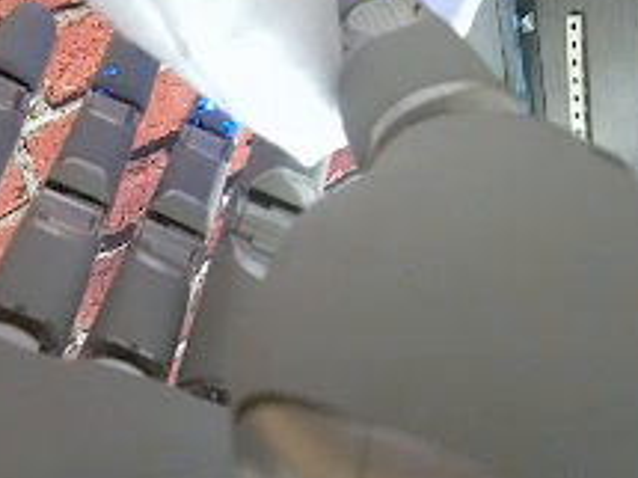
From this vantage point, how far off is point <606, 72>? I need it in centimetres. 194.3
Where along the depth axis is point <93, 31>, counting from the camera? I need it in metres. 0.569
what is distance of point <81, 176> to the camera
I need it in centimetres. 12.3
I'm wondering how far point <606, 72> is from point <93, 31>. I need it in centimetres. 168.0
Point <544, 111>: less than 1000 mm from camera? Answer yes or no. No
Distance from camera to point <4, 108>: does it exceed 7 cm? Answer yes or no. Yes
